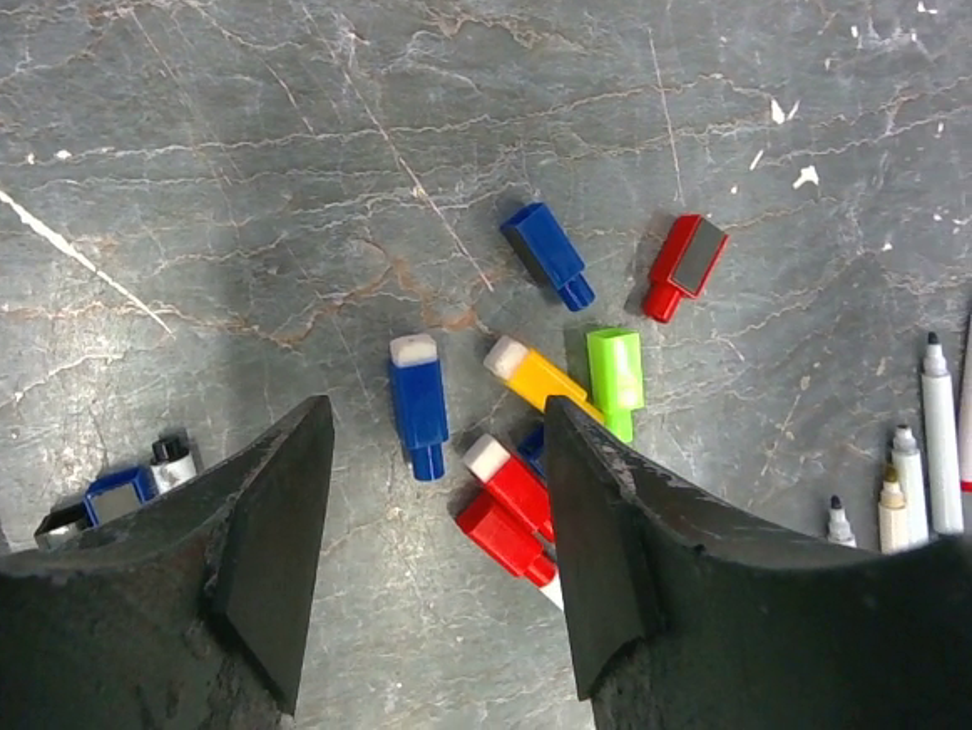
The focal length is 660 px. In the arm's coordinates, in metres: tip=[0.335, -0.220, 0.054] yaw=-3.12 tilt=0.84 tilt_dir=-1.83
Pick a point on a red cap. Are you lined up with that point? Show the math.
Red cap: pixel (487, 521)
Spot straight below the gripper: (405, 390)
Gap right in the picture ~ 0.024 m
Gap up in the picture ~ -0.040 m
Picture right, in the arm's axes = (cos(yaw), sin(yaw)) = (cos(-3.12), sin(-3.12)) = (-1.000, -0.022)
Picture up, in the arm's axes = (-sin(yaw), cos(yaw)) = (0.022, -1.000)
Move = gap right * picture right + gap up * picture up = 0.024 * (-1.000, -0.022) + (-0.040) * (0.022, -1.000) = (-0.025, 0.039) m
Target = tip + move = (0.335, -0.220) + (-0.025, 0.039) = (0.310, -0.181) m
Distance to move = sqrt((-0.025)**2 + 0.039**2) = 0.046 m
Lined up (within 0.02 m)? 0.046 >= 0.02, so no
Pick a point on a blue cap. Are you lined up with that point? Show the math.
Blue cap: pixel (534, 235)
Spot straight below the gripper: (405, 390)
Gap right in the picture ~ 0.036 m
Gap up in the picture ~ 0.042 m
Picture right, in the arm's axes = (cos(yaw), sin(yaw)) = (cos(-3.12), sin(-3.12)) = (-1.000, -0.022)
Picture up, in the arm's axes = (-sin(yaw), cos(yaw)) = (0.022, -1.000)
Move = gap right * picture right + gap up * picture up = 0.036 * (-1.000, -0.022) + 0.042 * (0.022, -1.000) = (-0.035, -0.043) m
Target = tip + move = (0.335, -0.220) + (-0.035, -0.043) = (0.300, -0.263) m
Distance to move = sqrt((-0.035)**2 + (-0.043)**2) = 0.055 m
Lined up (within 0.02 m)? 0.055 >= 0.02, so no
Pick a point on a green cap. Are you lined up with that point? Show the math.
Green cap: pixel (613, 345)
Spot straight below the gripper: (405, 390)
Gap right in the picture ~ 0.063 m
Gap up in the picture ~ 0.011 m
Picture right, in the arm's axes = (cos(yaw), sin(yaw)) = (cos(-3.12), sin(-3.12)) = (-1.000, -0.022)
Picture up, in the arm's axes = (-sin(yaw), cos(yaw)) = (0.022, -1.000)
Move = gap right * picture right + gap up * picture up = 0.063 * (-1.000, -0.022) + 0.011 * (0.022, -1.000) = (-0.063, -0.012) m
Target = tip + move = (0.335, -0.220) + (-0.063, -0.012) = (0.272, -0.232) m
Distance to move = sqrt((-0.063)**2 + (-0.012)**2) = 0.064 m
Lined up (within 0.02 m)? 0.064 >= 0.02, so no
